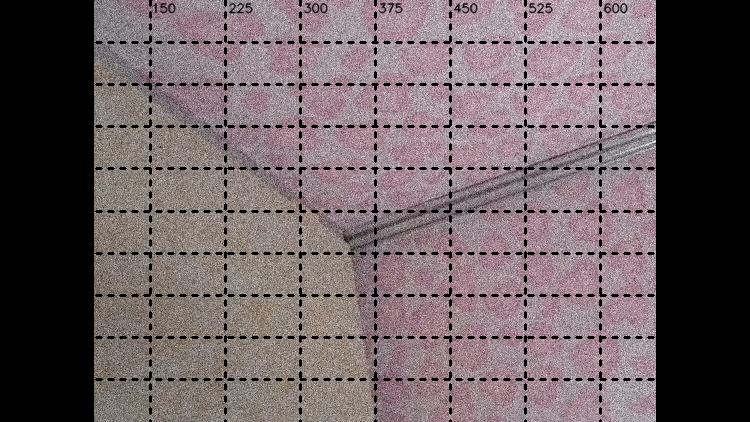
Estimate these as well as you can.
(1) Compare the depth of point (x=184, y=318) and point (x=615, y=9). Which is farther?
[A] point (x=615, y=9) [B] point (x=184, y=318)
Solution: [A]
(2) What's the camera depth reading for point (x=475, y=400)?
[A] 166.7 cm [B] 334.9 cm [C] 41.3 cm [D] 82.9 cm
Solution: [D]
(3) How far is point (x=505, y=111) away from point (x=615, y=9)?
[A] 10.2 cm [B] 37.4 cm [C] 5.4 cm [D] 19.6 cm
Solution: [D]
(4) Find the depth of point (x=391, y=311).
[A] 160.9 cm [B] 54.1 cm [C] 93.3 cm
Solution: [C]
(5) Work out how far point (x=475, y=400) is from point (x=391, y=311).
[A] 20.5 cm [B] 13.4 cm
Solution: [A]
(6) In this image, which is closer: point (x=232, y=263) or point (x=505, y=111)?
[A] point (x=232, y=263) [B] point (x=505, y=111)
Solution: [A]
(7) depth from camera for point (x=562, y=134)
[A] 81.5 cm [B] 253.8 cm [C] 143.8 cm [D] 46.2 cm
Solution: [A]
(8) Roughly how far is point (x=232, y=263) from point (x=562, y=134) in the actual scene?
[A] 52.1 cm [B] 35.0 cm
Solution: [A]
